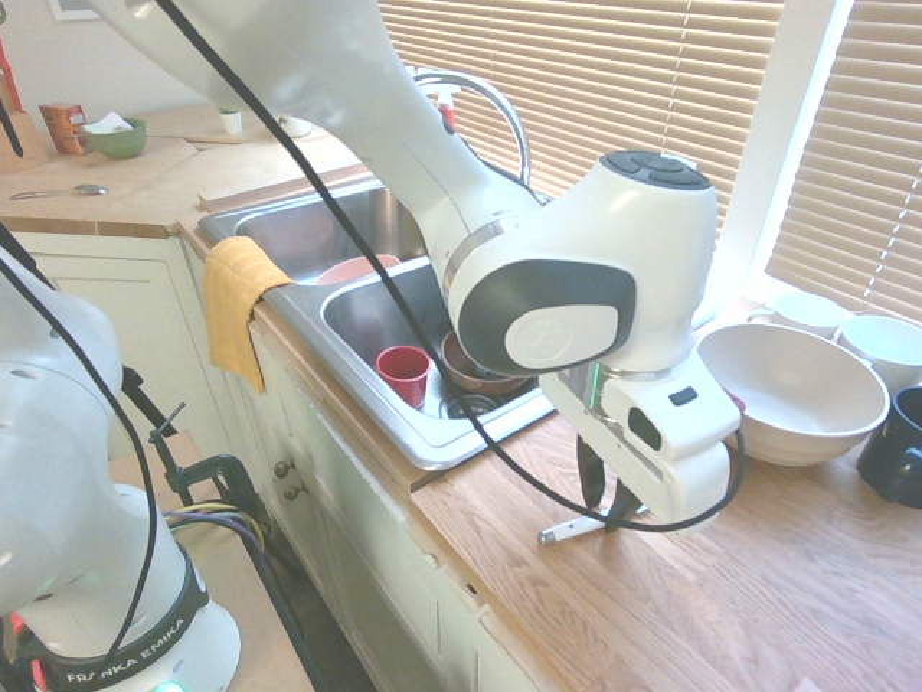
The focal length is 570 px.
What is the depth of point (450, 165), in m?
0.396
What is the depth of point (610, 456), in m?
0.467
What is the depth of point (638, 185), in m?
0.322
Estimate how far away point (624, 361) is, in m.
0.386
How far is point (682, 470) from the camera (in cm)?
38.1
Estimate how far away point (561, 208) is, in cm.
33.9
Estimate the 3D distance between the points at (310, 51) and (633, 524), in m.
0.449
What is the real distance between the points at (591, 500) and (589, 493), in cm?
1.3
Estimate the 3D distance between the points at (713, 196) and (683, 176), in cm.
2.8
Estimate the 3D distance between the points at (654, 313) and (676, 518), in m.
0.151
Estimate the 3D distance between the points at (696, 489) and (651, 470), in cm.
4.0
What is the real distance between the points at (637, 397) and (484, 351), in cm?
11.9
